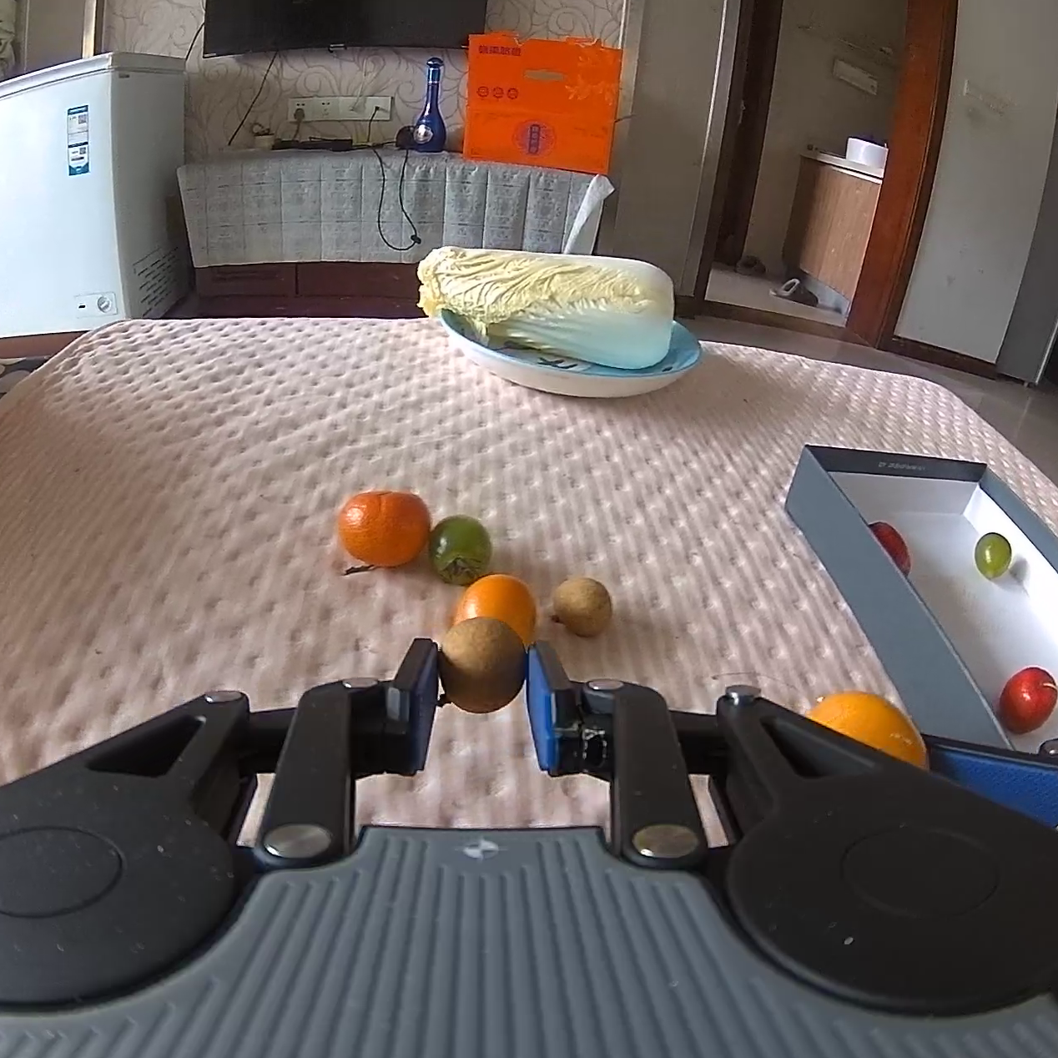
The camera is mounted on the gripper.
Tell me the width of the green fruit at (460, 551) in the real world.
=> about 0.027 meters
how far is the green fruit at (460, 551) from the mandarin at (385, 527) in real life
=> about 0.032 meters
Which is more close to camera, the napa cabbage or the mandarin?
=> the mandarin
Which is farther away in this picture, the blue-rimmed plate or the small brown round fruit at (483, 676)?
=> the blue-rimmed plate
